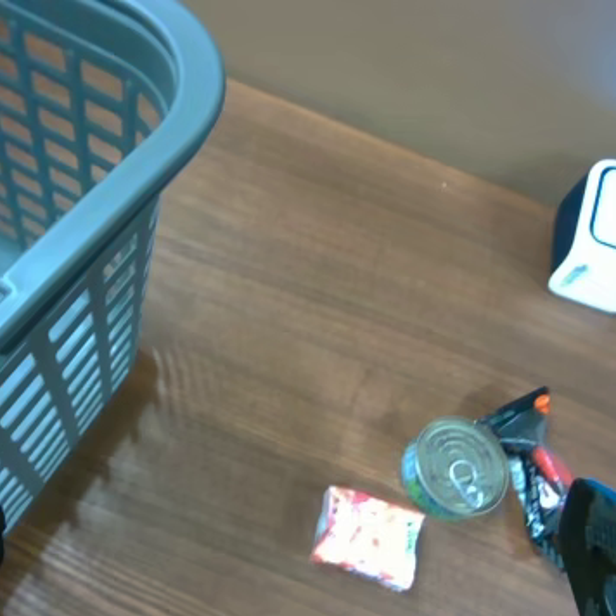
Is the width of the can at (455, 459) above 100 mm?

No.

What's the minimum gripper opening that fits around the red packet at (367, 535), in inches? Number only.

2.7

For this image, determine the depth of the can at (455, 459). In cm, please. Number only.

42.8

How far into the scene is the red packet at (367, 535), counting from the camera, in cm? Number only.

38.7

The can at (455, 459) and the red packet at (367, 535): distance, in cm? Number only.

9.4

